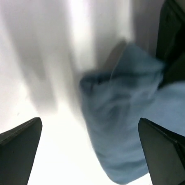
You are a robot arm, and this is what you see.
Depth-wise, along the approach, the blue-grey shirt at 123,123 lies in front of the fingers by 1.0 inches.
The left/right gap between the gripper fingers and the blue-grey shirt at 123,123 measures 1.7 inches to the right.
